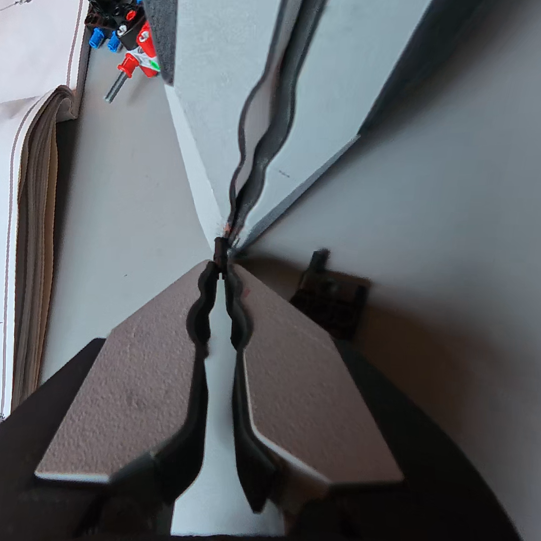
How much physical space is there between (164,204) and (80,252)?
0.05 m

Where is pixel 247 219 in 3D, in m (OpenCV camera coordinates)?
(-0.010, -0.017, 0.137)

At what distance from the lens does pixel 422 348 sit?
0.13 m

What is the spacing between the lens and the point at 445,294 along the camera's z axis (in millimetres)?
132

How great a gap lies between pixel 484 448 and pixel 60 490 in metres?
0.12

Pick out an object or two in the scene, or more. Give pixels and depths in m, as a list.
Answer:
- small black pin (220, 250): 0.144 m
- desk (504, 292): 0.128 m

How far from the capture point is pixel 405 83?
11.6 centimetres

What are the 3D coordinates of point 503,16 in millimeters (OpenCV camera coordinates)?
(79, -88, 155)

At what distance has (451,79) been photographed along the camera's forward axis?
6.03 inches

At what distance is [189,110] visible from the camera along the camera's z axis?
11.1 centimetres

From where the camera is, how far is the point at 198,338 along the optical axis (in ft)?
0.33

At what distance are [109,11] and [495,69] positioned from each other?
180 mm

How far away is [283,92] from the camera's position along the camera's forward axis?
0.391 feet

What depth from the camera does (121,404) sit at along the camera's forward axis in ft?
0.24

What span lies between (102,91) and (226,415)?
0.18m
